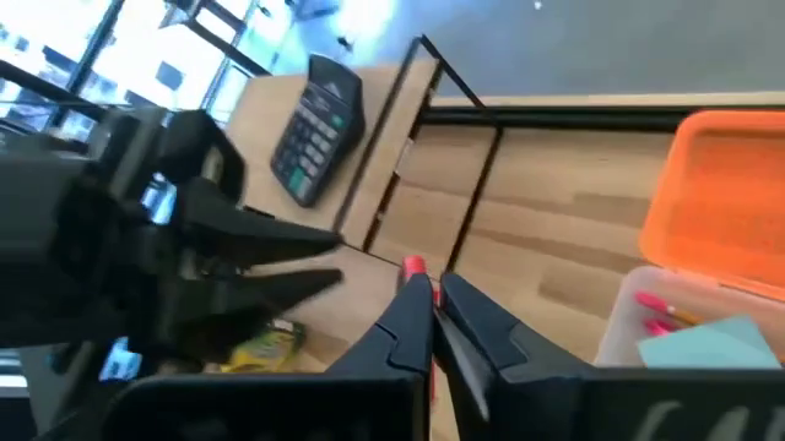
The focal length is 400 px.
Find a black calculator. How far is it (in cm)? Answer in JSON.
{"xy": [325, 129], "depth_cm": 40.7}
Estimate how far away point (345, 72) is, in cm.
38.9
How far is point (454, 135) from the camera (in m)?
0.54
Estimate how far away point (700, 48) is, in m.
1.17
